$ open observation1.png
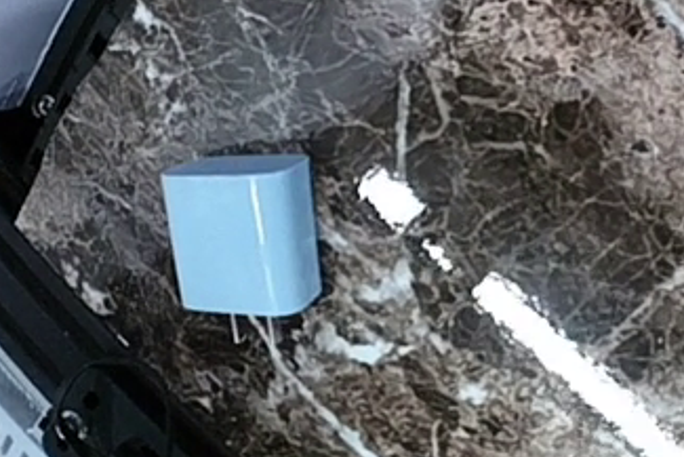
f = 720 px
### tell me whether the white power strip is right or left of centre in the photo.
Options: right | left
left

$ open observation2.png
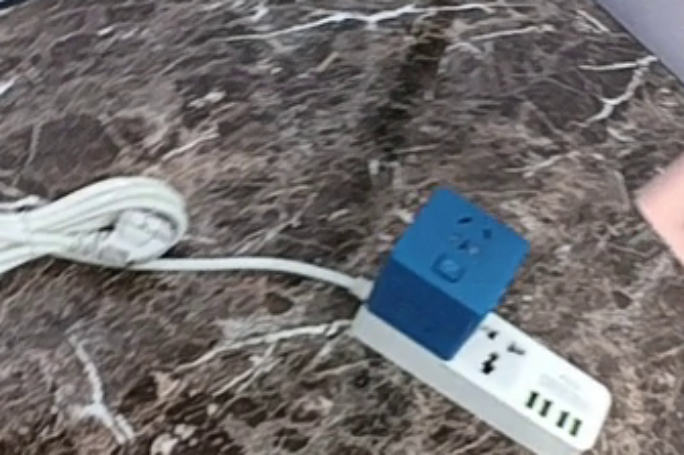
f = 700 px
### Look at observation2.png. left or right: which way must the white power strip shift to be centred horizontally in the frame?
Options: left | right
left

